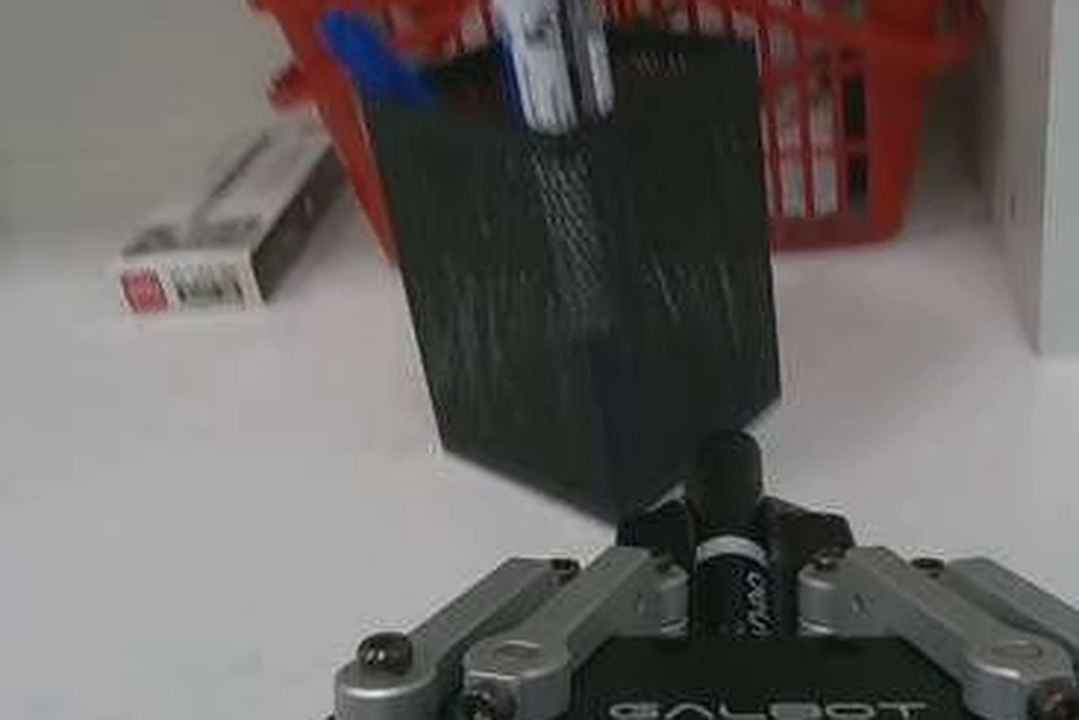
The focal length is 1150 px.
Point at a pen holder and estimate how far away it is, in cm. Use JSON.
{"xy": [583, 265], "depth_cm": 25.7}
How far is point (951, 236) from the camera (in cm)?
40.6
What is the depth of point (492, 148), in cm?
25.2
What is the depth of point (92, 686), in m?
0.260
